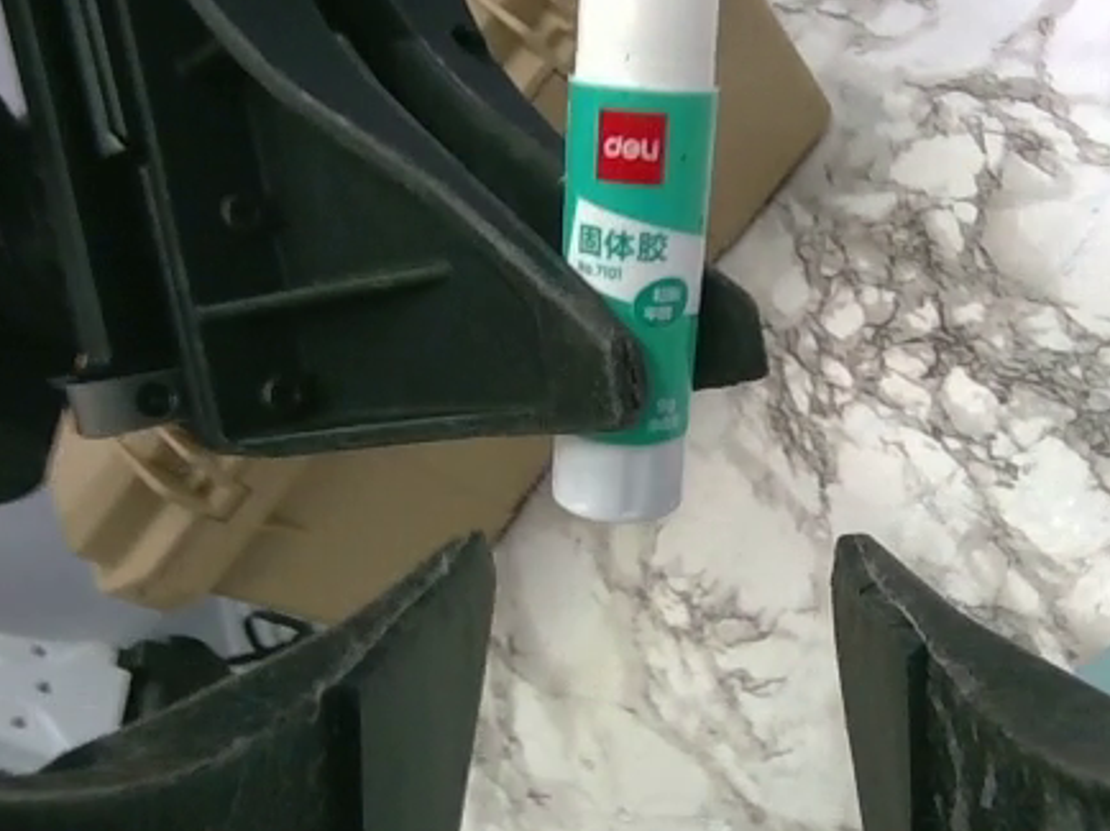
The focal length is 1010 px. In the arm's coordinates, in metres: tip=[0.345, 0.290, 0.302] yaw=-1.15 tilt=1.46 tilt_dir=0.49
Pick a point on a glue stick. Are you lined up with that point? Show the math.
Glue stick: at (648, 11)
Where the gripper would land if lowered straight down: (659, 557)
Offset right in the picture ≈ 0.034 m
Offset up in the picture ≈ 0.042 m
Picture right, in the arm's axes = (cos(yaw), sin(yaw)) = (cos(-1.15), sin(-1.15)) = (0.408, -0.913)
Picture up, in the arm's axes = (-sin(yaw), cos(yaw)) = (0.913, 0.408)
Move = offset right * picture right + offset up * picture up = 0.034 * (0.408, -0.913) + 0.042 * (0.913, 0.408) = (0.052, -0.014) m
New position = tip + move = (0.345, 0.290) + (0.052, -0.014) = (0.397, 0.276) m
Length of the move = sqrt(0.052^2 + (-0.014)^2) = 0.054 m
Lined up (within 0.02 m)? 0.054 >= 0.02, so no
